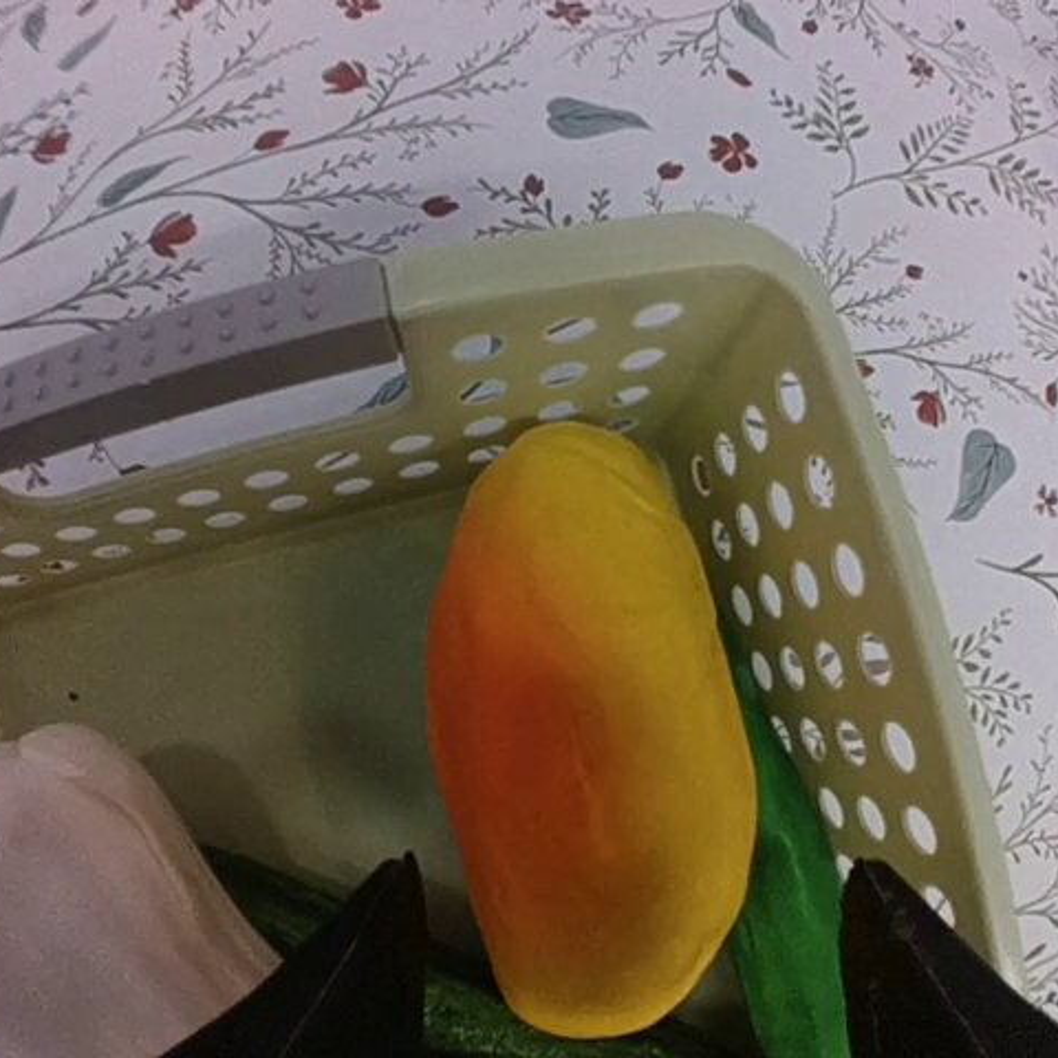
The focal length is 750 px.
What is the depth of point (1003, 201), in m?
0.235
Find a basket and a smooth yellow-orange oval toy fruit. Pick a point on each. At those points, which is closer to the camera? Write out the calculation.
Basket: at (221, 611), depth ≈ 15.8 cm
Smooth yellow-orange oval toy fruit: at (591, 761), depth ≈ 11.1 cm
Comparison: 11.1 < 15.8
Closer to the camera: smooth yellow-orange oval toy fruit
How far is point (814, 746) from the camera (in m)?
0.138
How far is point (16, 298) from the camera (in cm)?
16.6
